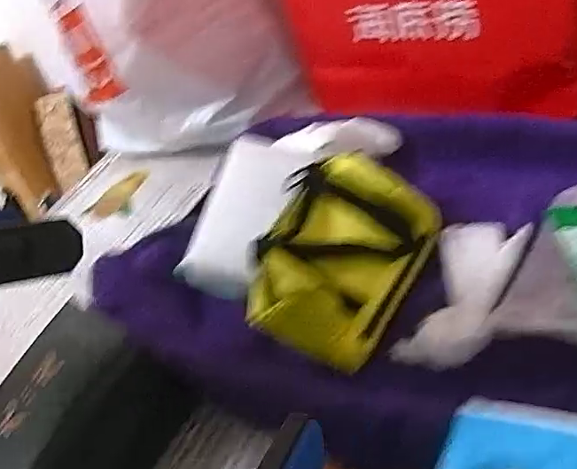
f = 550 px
Query: whats closer to the camera the surface at (178, 128) or the surface at (516, 96)
Use a full sentence.
Result: Of the surface at (516, 96) and the surface at (178, 128), the one nearer the lens is the surface at (516, 96).
Query: i need the depth for the surface at (573, 3)
Tell me briefly.
Result: The surface at (573, 3) appears at a camera distance of 26.9cm.
Query: Depth-wise, which is further back, the surface at (24, 307) or the surface at (217, 250)? Use a full sentence.
Result: Of the pair the surface at (24, 307) and the surface at (217, 250), the one farther out is the surface at (24, 307).
Query: Which sits further from the lens, the surface at (487, 207) or the surface at (122, 339)? Use a full sentence.
Result: Given the surface at (122, 339) and the surface at (487, 207), the farther one from the lens is the surface at (487, 207).
